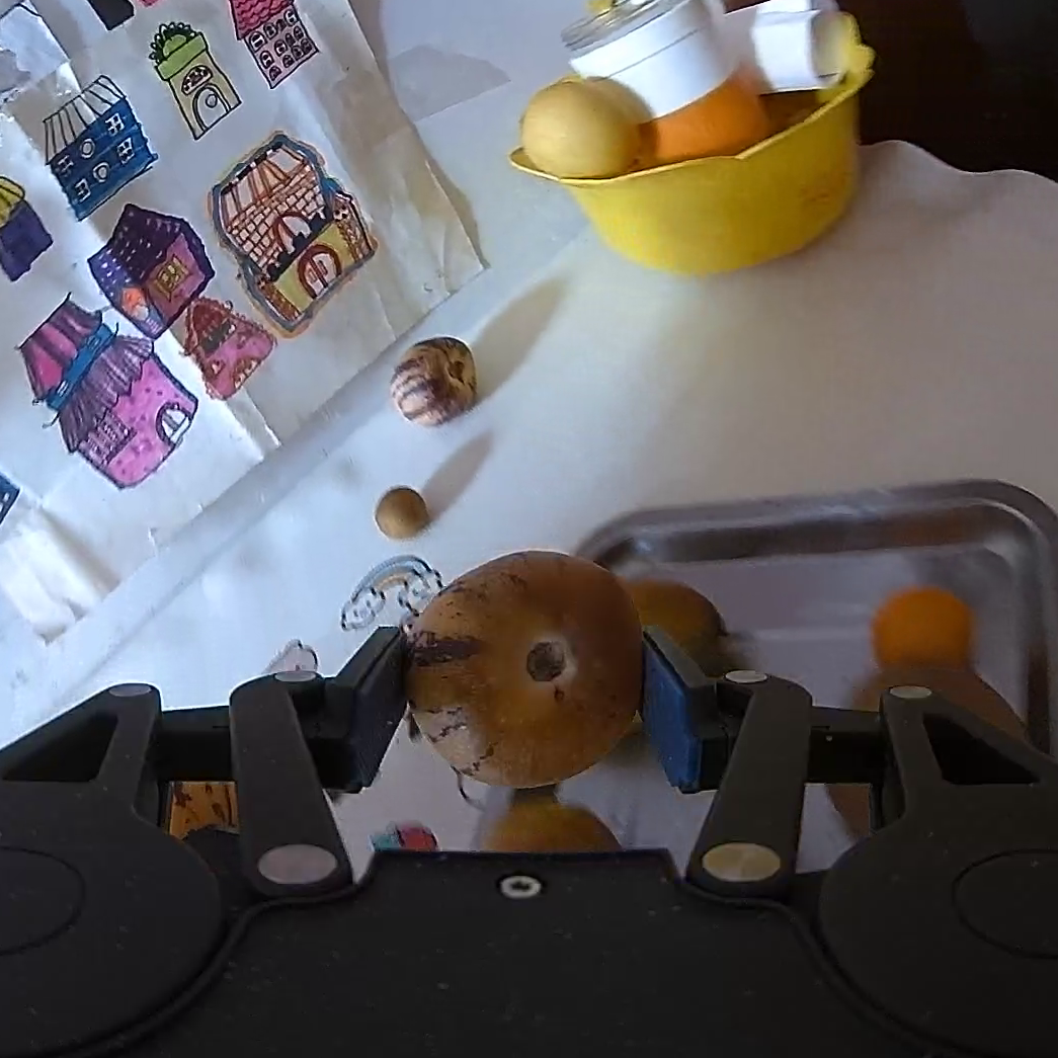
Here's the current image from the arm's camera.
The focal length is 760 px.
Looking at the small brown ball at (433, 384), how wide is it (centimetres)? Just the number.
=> 5
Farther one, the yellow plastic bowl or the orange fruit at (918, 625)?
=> yellow plastic bowl
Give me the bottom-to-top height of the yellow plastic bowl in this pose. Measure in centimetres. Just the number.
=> 9
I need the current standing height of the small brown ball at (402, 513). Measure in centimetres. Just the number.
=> 2
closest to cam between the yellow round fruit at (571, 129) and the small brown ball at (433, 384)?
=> yellow round fruit
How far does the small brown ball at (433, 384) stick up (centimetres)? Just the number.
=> 4
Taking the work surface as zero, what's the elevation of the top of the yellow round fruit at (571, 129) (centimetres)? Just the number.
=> 14
